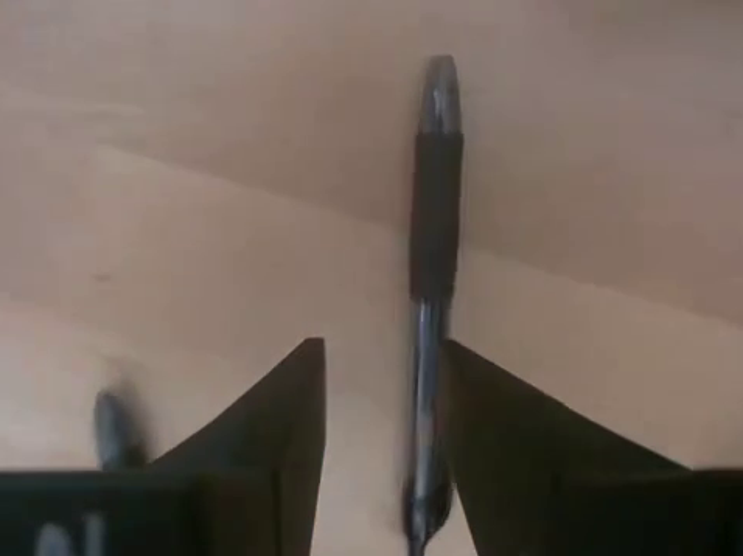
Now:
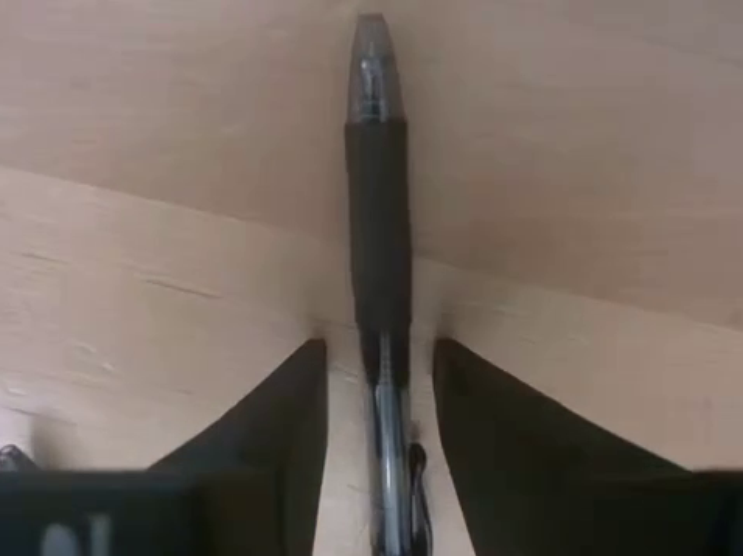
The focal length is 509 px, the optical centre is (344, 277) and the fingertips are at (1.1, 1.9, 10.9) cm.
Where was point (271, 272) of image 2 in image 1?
[339, 251]
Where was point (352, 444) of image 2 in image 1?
[392, 398]
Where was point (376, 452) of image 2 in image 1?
[413, 406]
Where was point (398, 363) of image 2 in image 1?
[441, 326]
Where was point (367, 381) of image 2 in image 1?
[411, 342]
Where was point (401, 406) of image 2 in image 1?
[438, 365]
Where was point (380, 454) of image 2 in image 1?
[416, 407]
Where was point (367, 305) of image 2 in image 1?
[419, 279]
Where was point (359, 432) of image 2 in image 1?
[400, 386]
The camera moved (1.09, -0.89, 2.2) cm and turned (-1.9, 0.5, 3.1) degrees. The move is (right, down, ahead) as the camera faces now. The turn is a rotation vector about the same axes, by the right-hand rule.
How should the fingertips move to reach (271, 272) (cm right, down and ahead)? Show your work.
In image 1: (339, 251)
Lens distortion: small
With the camera's turn undone = (339, 251) rotated by (1.9, -0.5, -3.1) degrees = (333, 234)
Parallax in x = 333 − 271 = 62 px
Pixels from centre = 333 − 344 = -11 px
Depth = (focal length × move right − pixels from centre × move ahead) / parallax = (509 × 1.09 − (-11) × 2.2) / 62 = (554.81 − (-24.2)) / 62 = 579.01 / 62 = 9.3 cm
Right of the camera = (x − centre x) × depth / focal length = (271 − 344) × 9.3 / 509 = -1.3 cm
Down from the camera = (y − centre y) × depth / focal length = (272 − 277) × 9.3 / 509 = -0.1 cm
From the fingertips = (right, down, depth) − fingertips = (-1.3, -0.1, 9.3) − (1.1, 1.9, 10.9) = (-2.4, -2.0, -1.6) cm
Between the fingers? no
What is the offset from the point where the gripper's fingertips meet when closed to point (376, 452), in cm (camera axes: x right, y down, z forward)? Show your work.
In image 1: (413, 406)
Lens distortion: small
With the camera's turn undone = (413, 406) rotated by (1.9, -0.5, -3.1) degrees = (414, 384)
Parallax in y = 384 − 452 = -68 px
Pixels from centre = 384 − 277 = 107 px
Depth = (focal length × move down − pixels from centre × move ahead) / parallax = (509 × (-0.89) − 107 × 2.2) / (-68) = (-453.01 − 235.4) / (-68) = -688.41 / (-68) = 10.1 cm
Right of the camera = (x − centre x) × depth / focal length = (376 − 344) × 10.1 / 509 = 0.6 cm
Down from the camera = (y − centre y) × depth / focal length = (452 − 277) × 10.1 / 509 = 3.5 cm
From the fingertips = (right, down, depth) − fingertips = (0.6, 3.5, 10.1) − (1.1, 1.9, 10.9) = (-0.5, 1.6, -0.8) cm
Between the fingers? maybe
